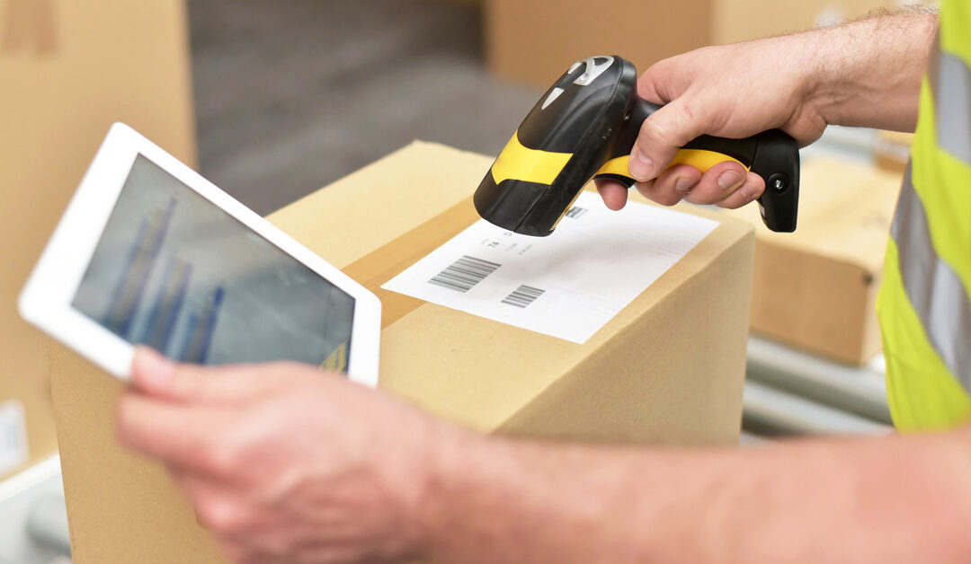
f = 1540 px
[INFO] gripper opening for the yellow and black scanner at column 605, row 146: 7.5 cm.
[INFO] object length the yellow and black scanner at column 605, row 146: 17.9 cm.
